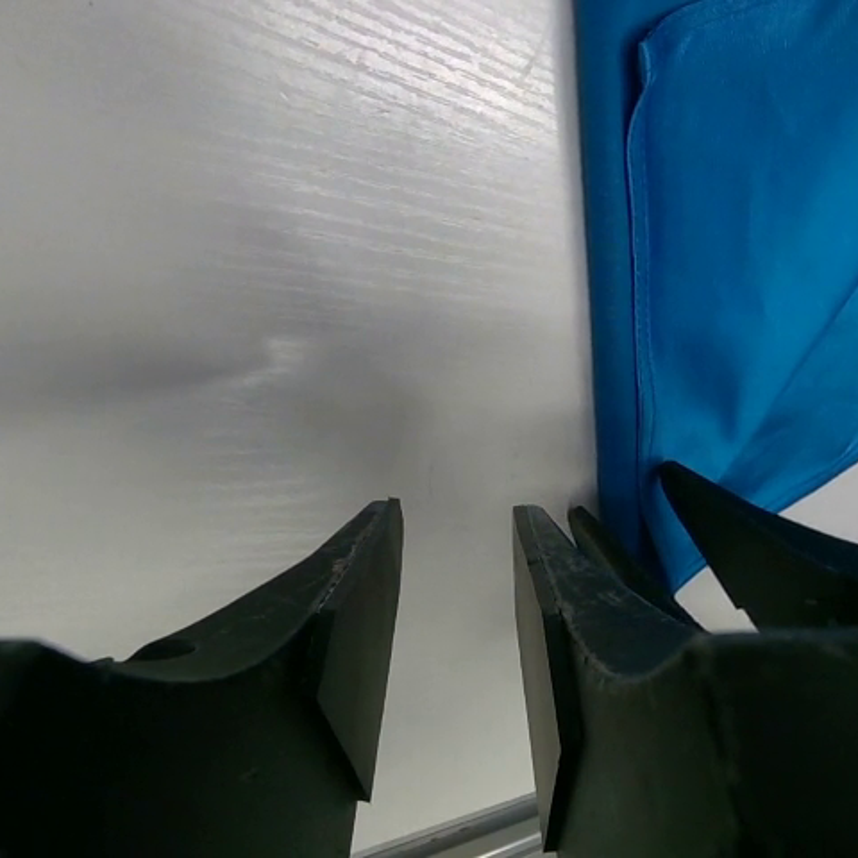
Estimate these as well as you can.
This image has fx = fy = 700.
- Tell me the sideways distance I'd have to cover to line up with the cloth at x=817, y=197. In cm, please. Reply in plain English.
- Roughly 12.4 cm right.
